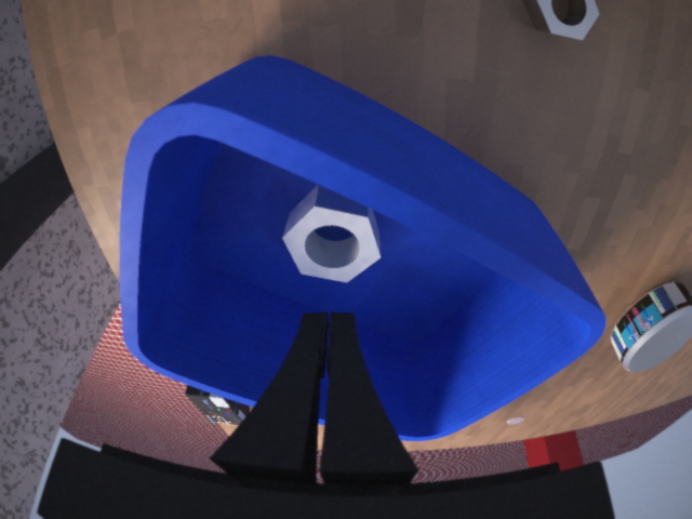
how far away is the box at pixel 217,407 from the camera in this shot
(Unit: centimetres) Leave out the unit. 28.0
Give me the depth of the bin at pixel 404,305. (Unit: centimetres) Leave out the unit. 20.3
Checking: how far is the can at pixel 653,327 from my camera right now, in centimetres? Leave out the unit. 17.5
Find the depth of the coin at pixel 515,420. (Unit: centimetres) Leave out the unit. 33.5
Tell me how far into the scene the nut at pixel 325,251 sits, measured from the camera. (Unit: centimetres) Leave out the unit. 16.6
